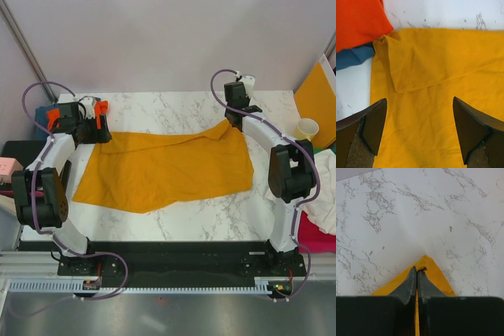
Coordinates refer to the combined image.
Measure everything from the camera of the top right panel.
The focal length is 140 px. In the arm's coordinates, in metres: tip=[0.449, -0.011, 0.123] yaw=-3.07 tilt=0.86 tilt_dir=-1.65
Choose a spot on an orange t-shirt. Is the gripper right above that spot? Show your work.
Orange t-shirt: pixel (342, 24)
Where the gripper would land: (410, 92)
Gap right in the picture ≈ -0.093 m
Gap up in the picture ≈ 0.097 m
Picture right, in the arm's axes = (cos(yaw), sin(yaw)) = (cos(-3.07), sin(-3.07)) = (-0.997, -0.072)
Picture up, in the arm's axes = (-sin(yaw), cos(yaw)) = (0.072, -0.997)
Move = gap right × picture right + gap up × picture up = -0.093 × (-0.997, -0.072) + 0.097 × (0.072, -0.997) = (0.100, -0.090) m
Target = tip + move = (0.449, -0.011) + (0.100, -0.090) = (0.549, -0.101) m
Distance to move = √(0.100² + (-0.090)²) = 0.135 m
Lined up (within 0.02 m)? 0.135 ≥ 0.02, so no
